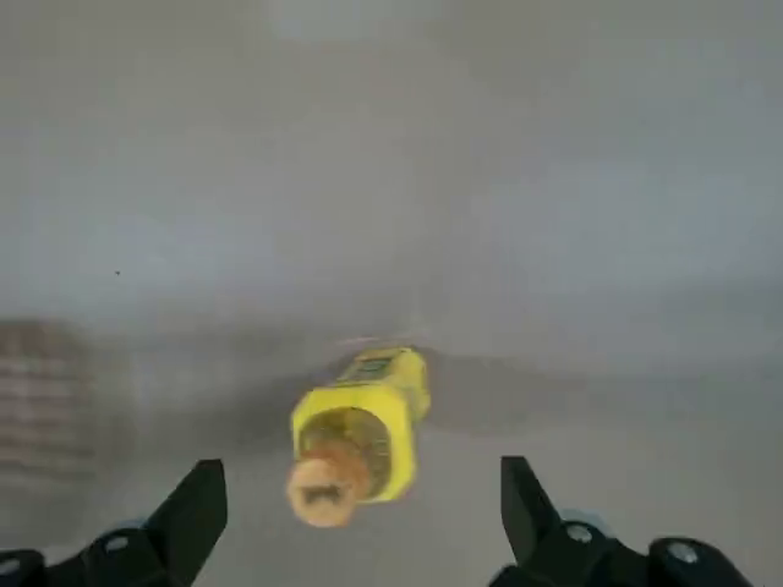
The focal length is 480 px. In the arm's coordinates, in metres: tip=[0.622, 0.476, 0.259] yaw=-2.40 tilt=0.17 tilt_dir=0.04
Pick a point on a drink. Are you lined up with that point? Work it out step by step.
Drink: at (361, 428)
Going straight down, the gripper lands at: (397, 406)
Error right in the image ≈ -0.015 m
Error up in the image ≈ -0.007 m
Image right, in the arm's axes = (cos(yaw), sin(yaw)) = (cos(-2.40), sin(-2.40)) = (-0.737, -0.675)
Image up, in the arm's axes = (-sin(yaw), cos(yaw)) = (0.675, -0.737)
Move = error right · image right + error up · image up = -0.015 · (-0.737, -0.675) + (-0.007) · (0.675, -0.737) = (0.006, 0.015) m
Goal = tip + move = (0.622, 0.476) + (0.006, 0.015) = (0.628, 0.491) m
Distance to move = √(0.006² + 0.015²) = 0.016 m
Lined up (within 0.02 m)? 0.016 < 0.02, so yes
